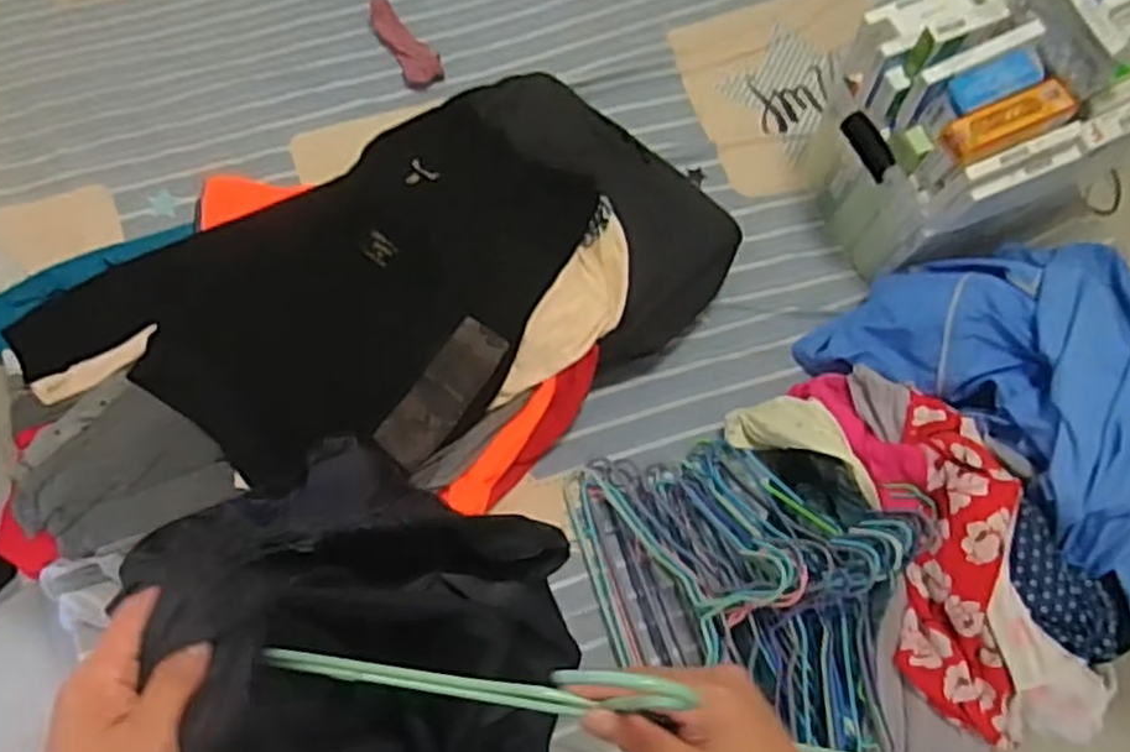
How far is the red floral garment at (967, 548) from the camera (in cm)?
92.2
